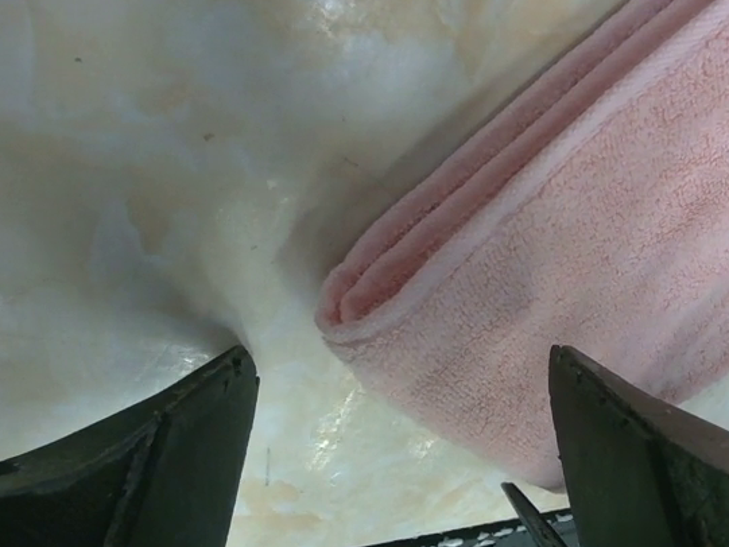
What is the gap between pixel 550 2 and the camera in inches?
4.98

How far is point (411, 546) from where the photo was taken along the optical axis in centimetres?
27.0

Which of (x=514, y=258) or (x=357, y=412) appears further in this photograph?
(x=357, y=412)

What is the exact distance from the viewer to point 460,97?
0.432ft

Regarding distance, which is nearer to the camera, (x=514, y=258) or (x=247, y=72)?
(x=247, y=72)

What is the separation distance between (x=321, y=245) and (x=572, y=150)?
0.213 ft

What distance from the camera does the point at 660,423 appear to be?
9.1 cm

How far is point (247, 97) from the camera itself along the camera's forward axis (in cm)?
11.3

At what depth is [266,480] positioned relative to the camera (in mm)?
190

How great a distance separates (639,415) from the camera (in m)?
0.09

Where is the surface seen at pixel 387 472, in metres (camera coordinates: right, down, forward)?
(0.009, 0.075, 0.219)

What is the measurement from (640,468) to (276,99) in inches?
3.65

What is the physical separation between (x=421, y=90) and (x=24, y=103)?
0.244ft

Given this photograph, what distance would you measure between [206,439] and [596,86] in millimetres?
115

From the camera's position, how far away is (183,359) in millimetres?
145

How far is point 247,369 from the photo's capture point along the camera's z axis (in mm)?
141

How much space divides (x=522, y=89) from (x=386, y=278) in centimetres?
5.6

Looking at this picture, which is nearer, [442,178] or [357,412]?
[442,178]

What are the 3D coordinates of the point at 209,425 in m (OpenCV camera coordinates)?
(-0.030, 0.029, 0.114)

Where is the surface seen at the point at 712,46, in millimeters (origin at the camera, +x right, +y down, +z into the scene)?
(85, -56, 137)

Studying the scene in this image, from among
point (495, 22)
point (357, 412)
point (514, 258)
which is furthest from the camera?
point (357, 412)

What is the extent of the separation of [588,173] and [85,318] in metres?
0.12

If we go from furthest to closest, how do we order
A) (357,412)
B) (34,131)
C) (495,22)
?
1. (357,412)
2. (495,22)
3. (34,131)
